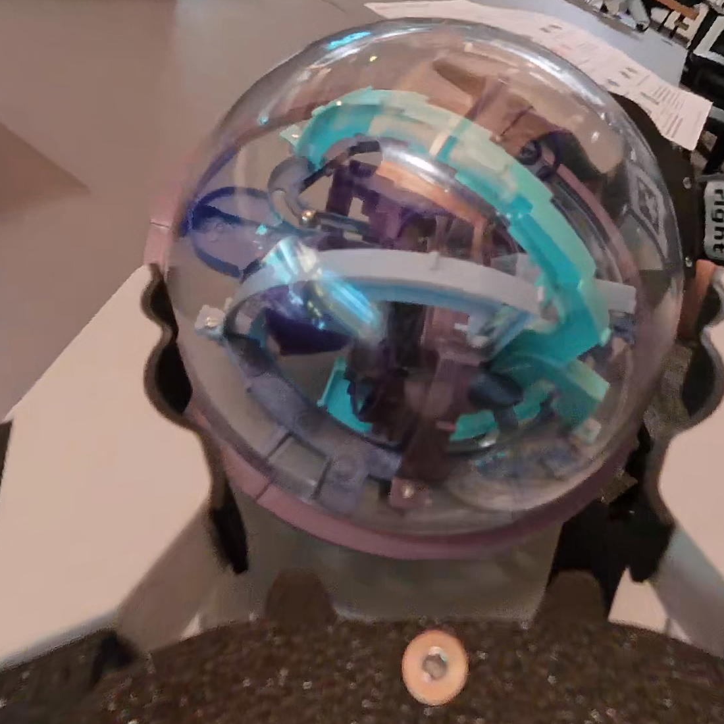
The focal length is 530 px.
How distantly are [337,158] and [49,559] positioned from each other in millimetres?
94

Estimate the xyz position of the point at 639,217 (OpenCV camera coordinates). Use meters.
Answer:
(0.073, -0.038, 0.125)

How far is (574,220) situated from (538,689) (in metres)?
0.100

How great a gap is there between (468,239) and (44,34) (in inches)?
14.78

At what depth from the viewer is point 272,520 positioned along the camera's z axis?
0.650ft

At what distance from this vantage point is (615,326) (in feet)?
0.400

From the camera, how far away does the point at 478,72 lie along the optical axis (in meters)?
0.126

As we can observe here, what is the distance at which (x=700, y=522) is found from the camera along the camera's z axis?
6.4cm

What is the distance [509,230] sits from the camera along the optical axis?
0.377 feet

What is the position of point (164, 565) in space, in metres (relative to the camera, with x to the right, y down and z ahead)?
(-0.022, 0.023, 0.070)

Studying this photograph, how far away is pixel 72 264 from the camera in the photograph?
9.62 inches

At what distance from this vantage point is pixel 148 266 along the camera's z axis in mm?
129

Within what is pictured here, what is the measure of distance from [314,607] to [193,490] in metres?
0.025

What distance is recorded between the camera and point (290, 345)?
12.3cm

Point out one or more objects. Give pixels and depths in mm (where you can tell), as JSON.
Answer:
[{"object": "grey tabletop", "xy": [66, 55], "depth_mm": 342}, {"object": "tiny metal bead", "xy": [310, 216], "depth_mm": 123}, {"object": "clear plastic sphere", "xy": [423, 280]}]
